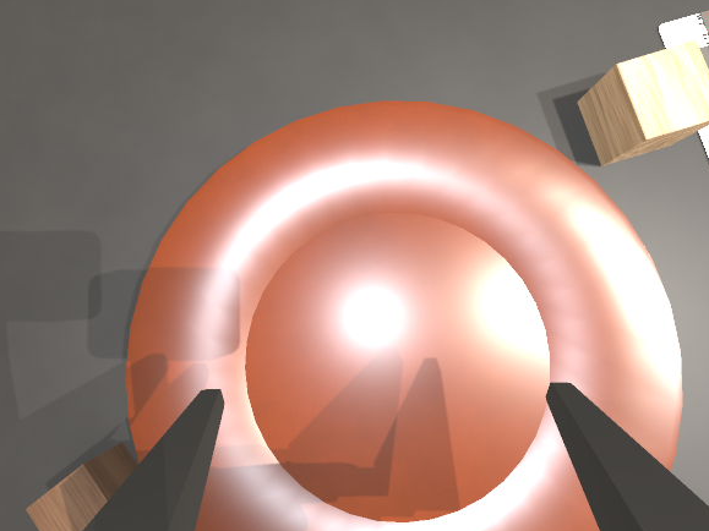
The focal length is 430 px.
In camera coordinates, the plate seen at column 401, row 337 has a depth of 21 centimetres.
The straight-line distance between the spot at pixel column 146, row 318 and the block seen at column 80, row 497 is 8 centimetres.
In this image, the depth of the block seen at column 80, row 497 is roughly 18 centimetres.
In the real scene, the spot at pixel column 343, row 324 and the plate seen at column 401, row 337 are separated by 3 centimetres, point to point.
